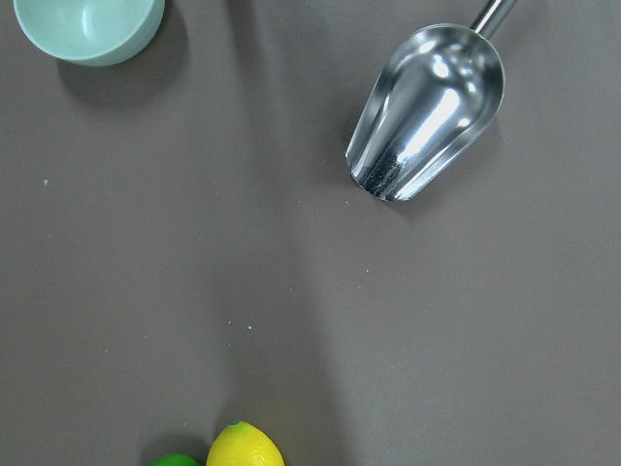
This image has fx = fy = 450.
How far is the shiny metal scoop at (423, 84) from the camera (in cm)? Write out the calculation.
Actual size ≈ 9.6 cm
Edge pixels: (387, 63), (488, 124)
Apparent size = sqrt((488 - 387)^2 + (124 - 63)^2) = 118 px
Distance = focal length * actual size / apparent size = 450 * 9.6 / 118 = 36.6 cm
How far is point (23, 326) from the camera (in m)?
0.435
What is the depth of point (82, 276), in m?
0.430
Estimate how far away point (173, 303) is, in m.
0.418
